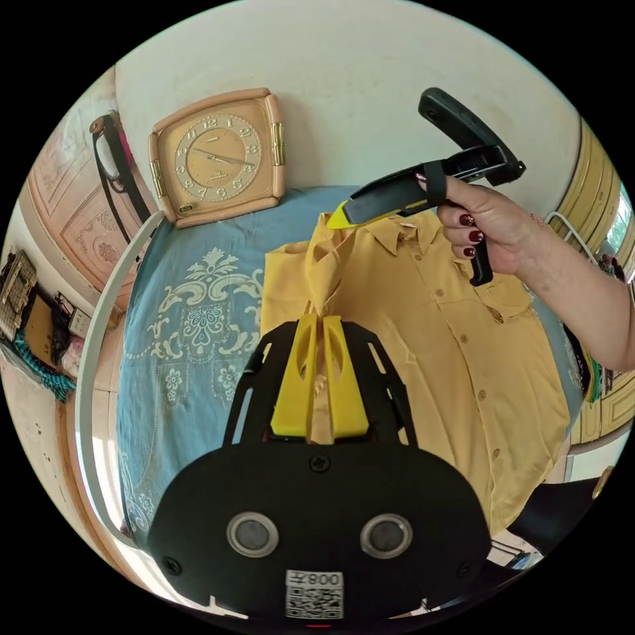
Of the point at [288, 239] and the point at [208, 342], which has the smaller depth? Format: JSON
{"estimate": "point at [208, 342]"}
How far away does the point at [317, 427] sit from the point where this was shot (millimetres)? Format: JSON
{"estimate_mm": 203}
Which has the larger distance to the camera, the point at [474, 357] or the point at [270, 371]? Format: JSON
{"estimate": "point at [474, 357]"}
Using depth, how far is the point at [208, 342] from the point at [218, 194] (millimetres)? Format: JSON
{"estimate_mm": 408}
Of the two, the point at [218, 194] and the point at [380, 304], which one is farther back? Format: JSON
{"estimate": "point at [218, 194]"}
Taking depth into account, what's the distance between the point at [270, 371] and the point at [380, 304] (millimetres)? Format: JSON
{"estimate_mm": 239}
